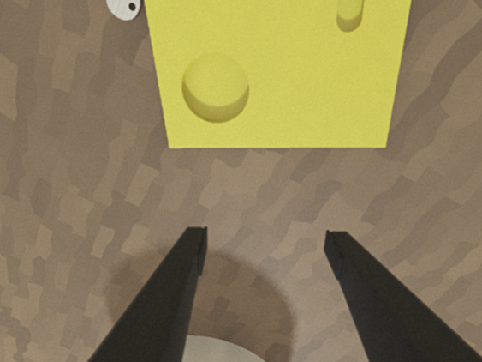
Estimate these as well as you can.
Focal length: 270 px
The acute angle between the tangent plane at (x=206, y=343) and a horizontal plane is 88°.
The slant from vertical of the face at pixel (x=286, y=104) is 90°.
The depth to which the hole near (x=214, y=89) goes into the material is 0.006 meters.
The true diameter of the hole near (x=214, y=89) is 0.038 meters.
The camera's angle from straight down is 29°.
